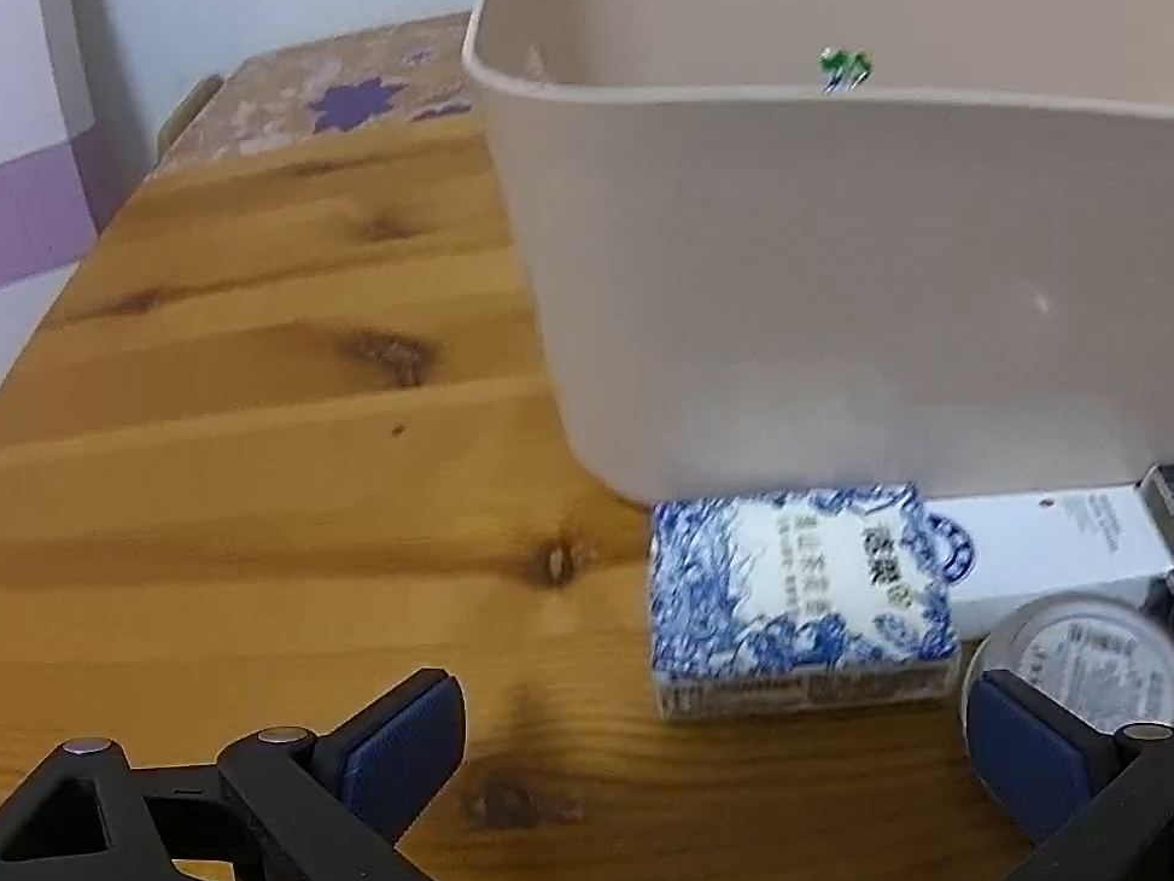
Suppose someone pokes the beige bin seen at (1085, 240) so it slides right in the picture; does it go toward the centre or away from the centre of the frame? away from the centre
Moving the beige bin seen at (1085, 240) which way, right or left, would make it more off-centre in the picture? right
